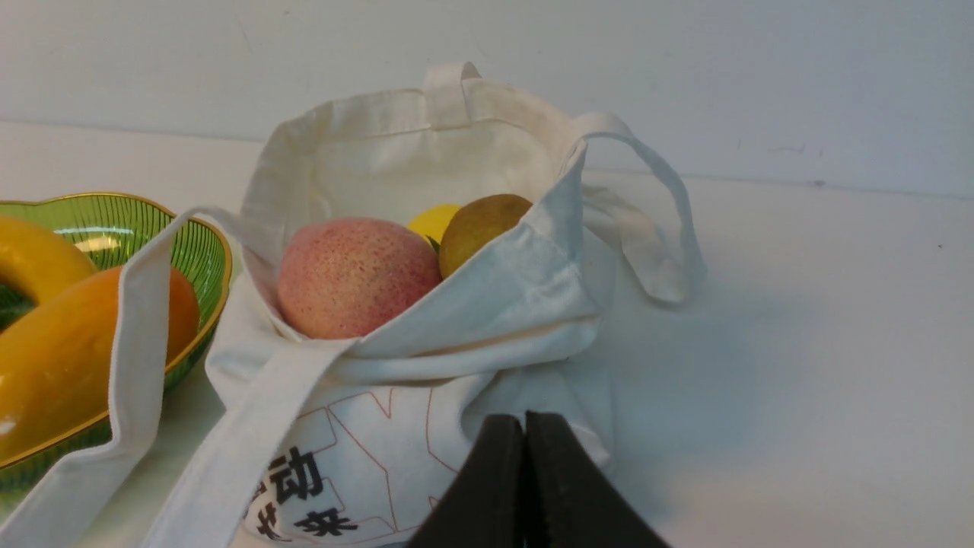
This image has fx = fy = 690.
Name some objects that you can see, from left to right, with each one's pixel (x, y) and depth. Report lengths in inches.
- yellow banana: [36, 263], 14.8 in
- orange mango: [55, 360], 11.6 in
- green bowl: [110, 227], 17.2 in
- white canvas bag: [315, 443], 9.6 in
- pink peach: [341, 278], 11.5 in
- yellow lemon: [432, 223], 14.5 in
- yellow lemon: [483, 220], 12.1 in

